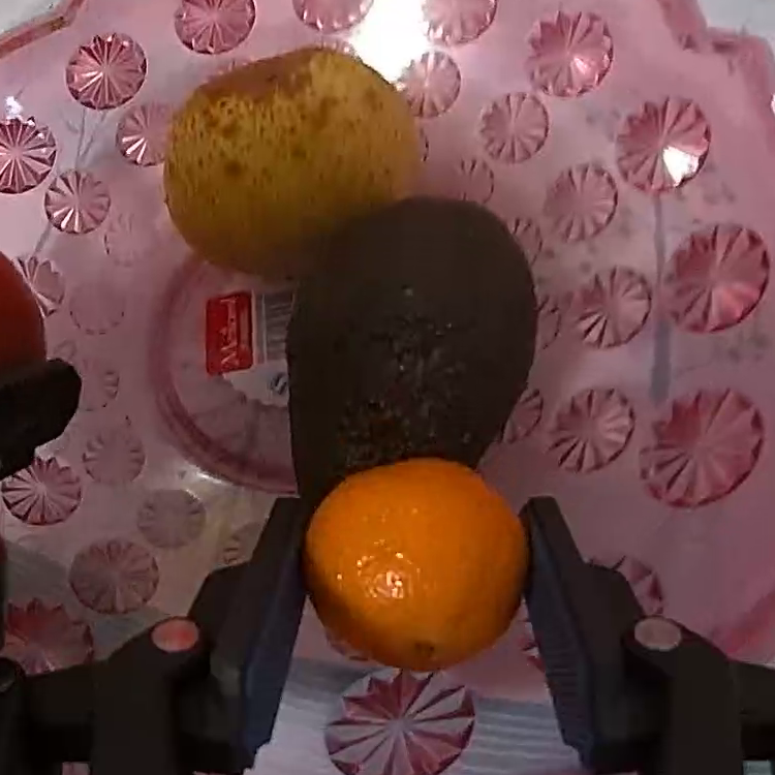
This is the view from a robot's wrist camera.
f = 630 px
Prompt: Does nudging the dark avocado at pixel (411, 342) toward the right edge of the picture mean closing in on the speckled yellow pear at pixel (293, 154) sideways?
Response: no

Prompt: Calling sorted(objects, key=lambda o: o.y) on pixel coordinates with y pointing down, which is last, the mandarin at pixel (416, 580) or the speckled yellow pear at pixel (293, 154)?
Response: the mandarin

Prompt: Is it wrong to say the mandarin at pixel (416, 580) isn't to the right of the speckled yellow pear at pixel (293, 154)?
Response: yes

